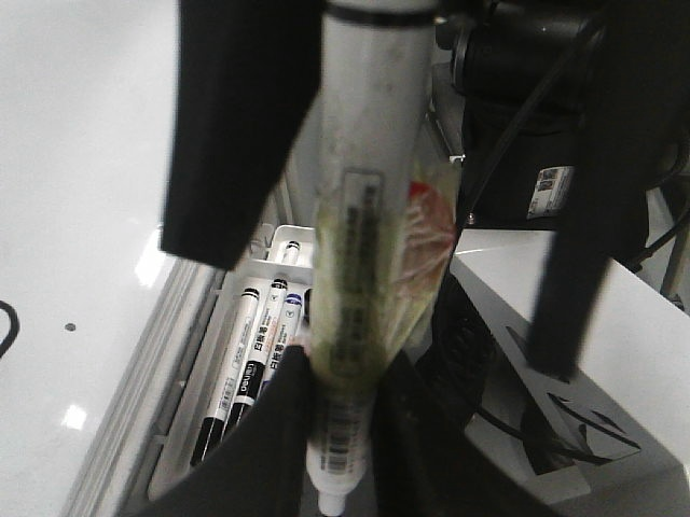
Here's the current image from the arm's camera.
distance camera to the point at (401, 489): 3.0 inches
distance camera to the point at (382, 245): 3.4 inches
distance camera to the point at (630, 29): 2.8 inches
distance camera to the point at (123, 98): 11.1 inches
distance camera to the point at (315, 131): 3.4 inches
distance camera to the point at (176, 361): 9.0 inches
